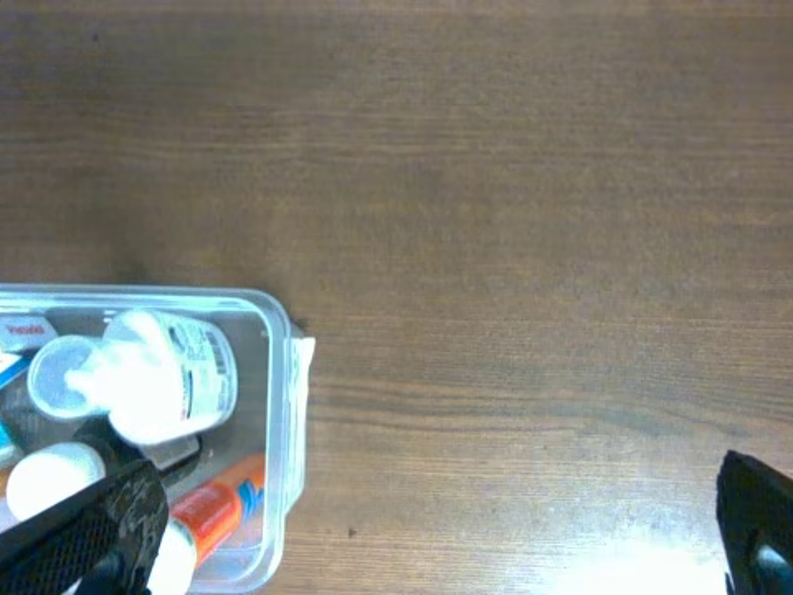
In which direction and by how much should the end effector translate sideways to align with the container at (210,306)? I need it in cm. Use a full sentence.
The lateral move that lines the hand up with the container at (210,306) is 10 cm left.
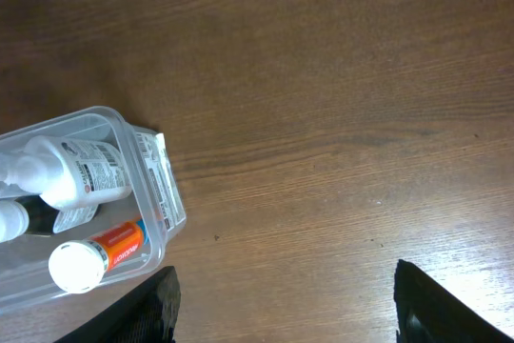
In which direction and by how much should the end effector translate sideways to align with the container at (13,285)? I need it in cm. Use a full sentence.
The lateral move that lines the hand up with the container at (13,285) is 30 cm left.
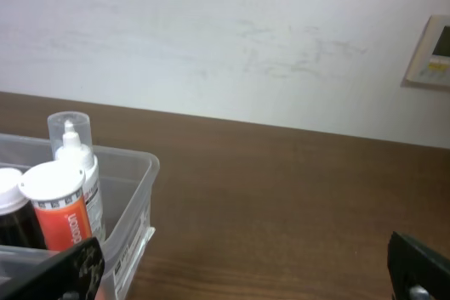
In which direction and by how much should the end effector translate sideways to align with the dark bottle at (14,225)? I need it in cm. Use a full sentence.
The lateral move that lines the hand up with the dark bottle at (14,225) is 15 cm left.
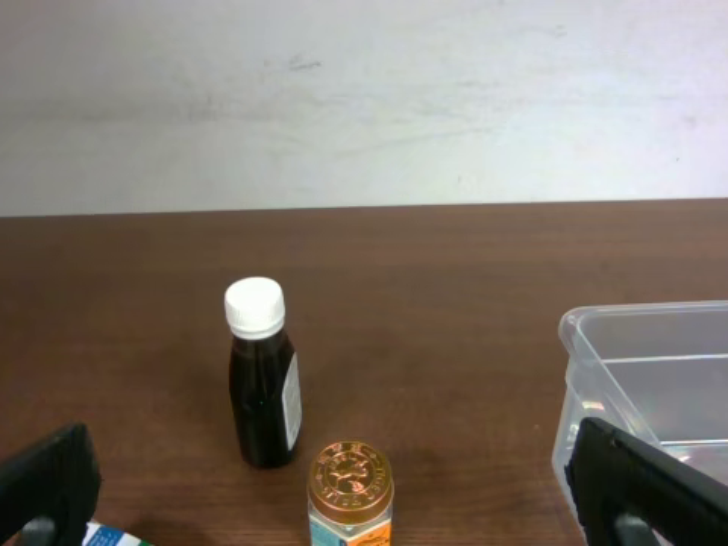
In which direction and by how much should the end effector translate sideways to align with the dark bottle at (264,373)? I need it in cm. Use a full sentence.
The lateral move that lines the hand up with the dark bottle at (264,373) is 4 cm left.
